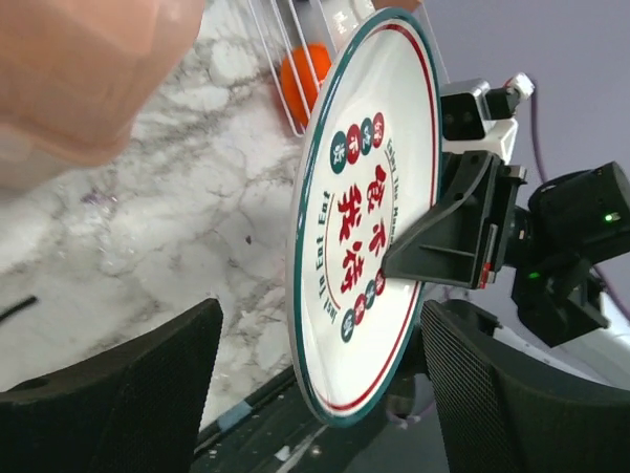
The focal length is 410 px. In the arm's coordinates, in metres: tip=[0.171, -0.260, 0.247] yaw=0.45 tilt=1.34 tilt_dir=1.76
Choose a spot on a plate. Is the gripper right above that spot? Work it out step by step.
Plate: pixel (367, 175)
Going straight down, the gripper lands at: (92, 355)
Error right in the image: about 0.046 m
Error up in the image: about 0.081 m
Image right, in the arm's axes = (cos(yaw), sin(yaw)) = (cos(0.45), sin(0.45)) = (0.900, 0.435)
Image up, in the arm's axes = (-sin(yaw), cos(yaw)) = (-0.435, 0.900)
Move = error right * image right + error up * image up = 0.046 * (0.900, 0.435) + 0.081 * (-0.435, 0.900) = (0.006, 0.093) m
Goal = tip + move = (0.171, -0.260) + (0.006, 0.093) = (0.177, -0.167) m
Length of the move = sqrt(0.006^2 + 0.093^2) = 0.093 m
Lined up (within 0.02 m)? 0.093 >= 0.02, so no
